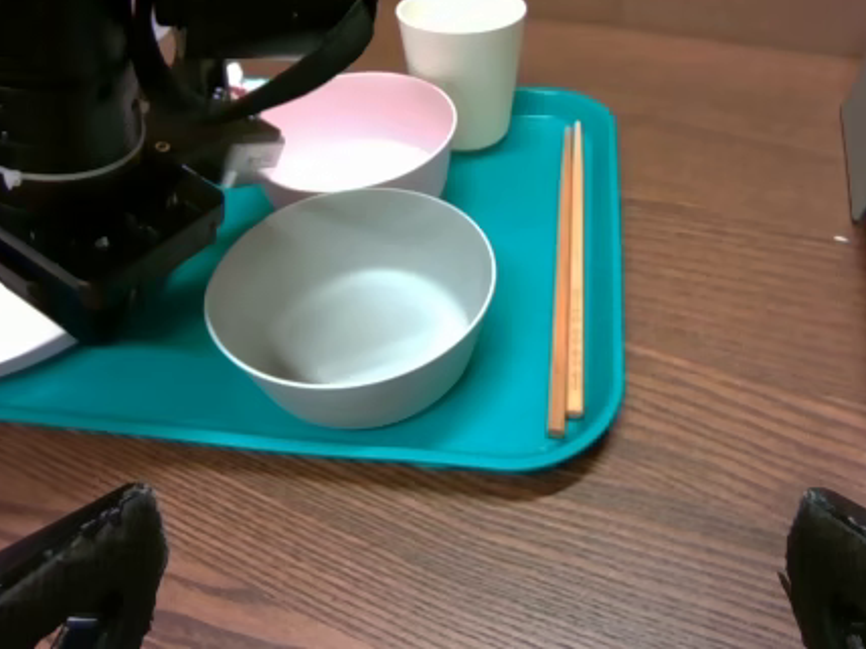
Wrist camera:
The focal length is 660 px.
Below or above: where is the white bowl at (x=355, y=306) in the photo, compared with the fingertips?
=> above
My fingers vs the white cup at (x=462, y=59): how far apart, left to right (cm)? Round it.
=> left: 1 centimetre
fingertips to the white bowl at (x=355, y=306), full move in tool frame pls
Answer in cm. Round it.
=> left: 6 centimetres, down: 7 centimetres, forward: 22 centimetres
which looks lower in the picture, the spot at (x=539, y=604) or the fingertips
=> the spot at (x=539, y=604)
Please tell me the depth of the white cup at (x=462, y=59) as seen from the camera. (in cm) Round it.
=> 38 centimetres
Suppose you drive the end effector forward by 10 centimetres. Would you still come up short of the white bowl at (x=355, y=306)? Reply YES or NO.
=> YES
